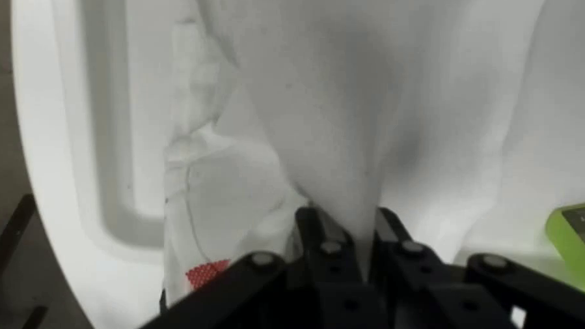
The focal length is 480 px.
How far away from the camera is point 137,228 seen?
27.9cm

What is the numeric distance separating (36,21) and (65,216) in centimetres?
12.3

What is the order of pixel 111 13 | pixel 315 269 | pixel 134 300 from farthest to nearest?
pixel 134 300 > pixel 111 13 > pixel 315 269

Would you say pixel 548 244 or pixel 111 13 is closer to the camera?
pixel 111 13

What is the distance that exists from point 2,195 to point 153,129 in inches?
44.45

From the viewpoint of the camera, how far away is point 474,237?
29.9cm

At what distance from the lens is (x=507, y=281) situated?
0.118m

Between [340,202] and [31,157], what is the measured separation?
0.640 feet

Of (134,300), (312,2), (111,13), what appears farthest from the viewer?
(134,300)

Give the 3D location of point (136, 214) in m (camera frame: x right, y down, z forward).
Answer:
(-0.094, 0.030, 0.280)

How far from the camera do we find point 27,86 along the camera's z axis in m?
0.235

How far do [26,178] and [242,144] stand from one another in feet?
3.691

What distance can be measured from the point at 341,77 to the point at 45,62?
0.486 feet

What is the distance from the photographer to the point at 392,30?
7.20 inches

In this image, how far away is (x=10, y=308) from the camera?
1416 mm

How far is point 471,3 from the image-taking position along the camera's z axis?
0.623ft

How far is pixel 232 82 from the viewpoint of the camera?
190mm

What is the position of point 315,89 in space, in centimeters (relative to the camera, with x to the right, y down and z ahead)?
(0.8, -2.7, 17.3)

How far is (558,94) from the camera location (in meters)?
0.246

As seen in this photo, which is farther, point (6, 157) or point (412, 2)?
point (6, 157)

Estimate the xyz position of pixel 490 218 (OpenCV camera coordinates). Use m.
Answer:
(0.116, 0.032, 0.292)

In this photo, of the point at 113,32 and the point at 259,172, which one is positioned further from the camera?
the point at 113,32

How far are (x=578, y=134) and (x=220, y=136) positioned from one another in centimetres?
18.8
